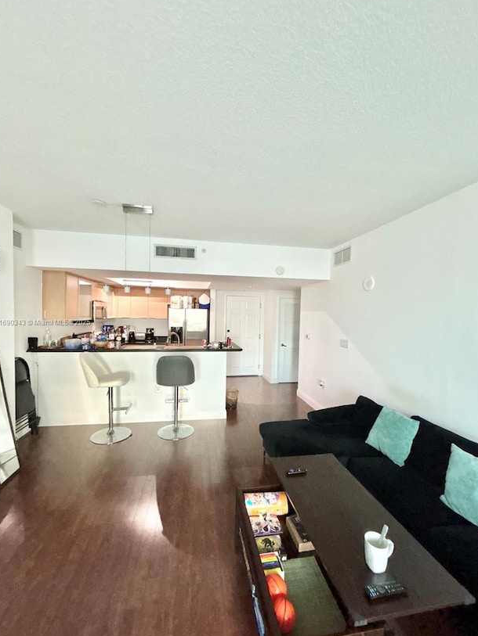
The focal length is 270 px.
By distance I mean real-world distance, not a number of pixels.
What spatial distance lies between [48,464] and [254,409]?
2.93 metres

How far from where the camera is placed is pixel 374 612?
1038 millimetres

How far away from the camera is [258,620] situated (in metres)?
1.31

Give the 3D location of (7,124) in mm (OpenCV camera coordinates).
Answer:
(-1335, -1114, 1599)

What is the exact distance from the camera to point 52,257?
3750mm

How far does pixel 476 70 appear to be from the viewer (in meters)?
1.19

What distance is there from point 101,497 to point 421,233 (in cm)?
383

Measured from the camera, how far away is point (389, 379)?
3.03 m

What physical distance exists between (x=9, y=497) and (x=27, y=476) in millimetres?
301

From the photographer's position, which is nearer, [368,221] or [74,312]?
[368,221]

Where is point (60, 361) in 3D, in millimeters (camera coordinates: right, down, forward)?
(-2497, 608, 3824)

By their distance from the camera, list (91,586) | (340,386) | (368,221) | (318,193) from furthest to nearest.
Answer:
(340,386) > (368,221) > (318,193) > (91,586)

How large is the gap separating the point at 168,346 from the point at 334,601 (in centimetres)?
353

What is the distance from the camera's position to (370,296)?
11.1 feet

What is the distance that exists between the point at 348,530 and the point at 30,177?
3323 millimetres

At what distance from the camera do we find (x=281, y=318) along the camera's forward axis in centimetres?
654

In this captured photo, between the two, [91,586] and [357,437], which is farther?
[357,437]

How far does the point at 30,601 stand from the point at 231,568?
115cm

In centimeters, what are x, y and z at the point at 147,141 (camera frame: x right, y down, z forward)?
(-58, -111, 175)

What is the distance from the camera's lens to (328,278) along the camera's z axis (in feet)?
14.5

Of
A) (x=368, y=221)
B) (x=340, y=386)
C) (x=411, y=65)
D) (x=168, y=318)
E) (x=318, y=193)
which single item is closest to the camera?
(x=411, y=65)

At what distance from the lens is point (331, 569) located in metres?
1.22

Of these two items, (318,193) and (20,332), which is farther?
(20,332)
